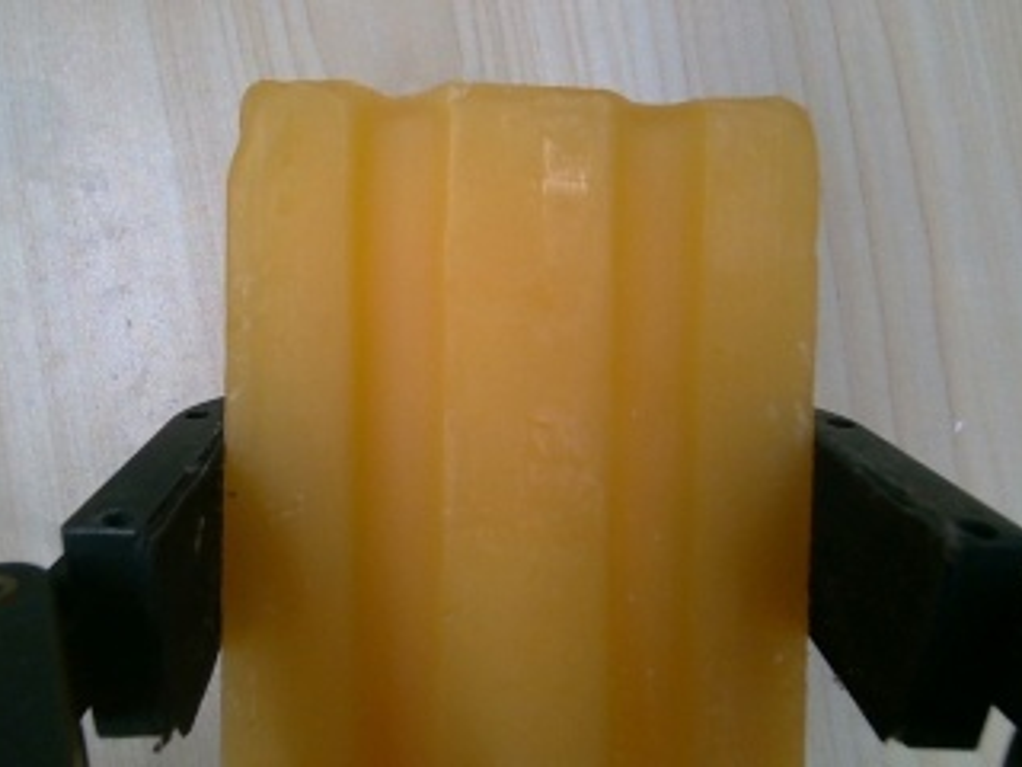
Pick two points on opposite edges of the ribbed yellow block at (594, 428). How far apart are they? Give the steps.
True size ≈ 6.6 cm
Opposite edges: (225, 423), (812, 431)
Size in pixels = √((812 - 225)² + (431 - 423)²) = 587 px
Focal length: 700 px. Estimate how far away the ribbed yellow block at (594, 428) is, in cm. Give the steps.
Depth = focal length × true size / size in pixels = 700 × 6.6 / 587 = 7.9 cm
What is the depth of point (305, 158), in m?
0.076
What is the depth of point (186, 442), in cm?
8.2
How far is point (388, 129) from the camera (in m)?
0.078
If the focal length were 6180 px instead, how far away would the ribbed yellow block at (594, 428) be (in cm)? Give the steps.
Depth = focal length × true size / size in pixels = 6180 × 6.6 / 587 = 69.5 cm
